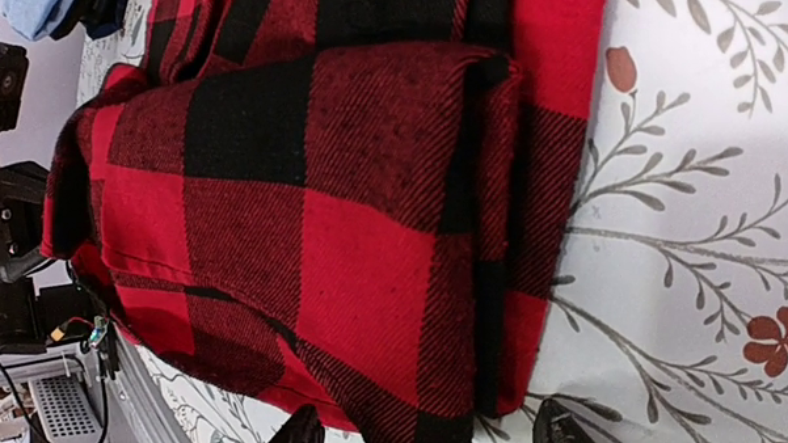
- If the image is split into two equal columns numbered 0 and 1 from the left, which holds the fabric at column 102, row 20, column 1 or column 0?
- Column 0.
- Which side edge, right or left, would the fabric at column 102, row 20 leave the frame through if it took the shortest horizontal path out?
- Left.
